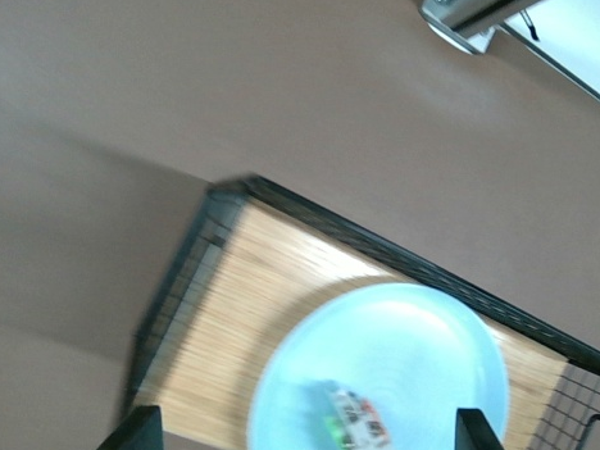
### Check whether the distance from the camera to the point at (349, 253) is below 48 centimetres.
Yes

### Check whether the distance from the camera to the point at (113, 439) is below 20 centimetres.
Yes

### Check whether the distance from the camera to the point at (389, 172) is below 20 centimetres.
No

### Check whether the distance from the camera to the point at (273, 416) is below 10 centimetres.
No

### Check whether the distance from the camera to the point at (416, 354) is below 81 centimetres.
Yes

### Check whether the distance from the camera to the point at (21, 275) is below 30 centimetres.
No

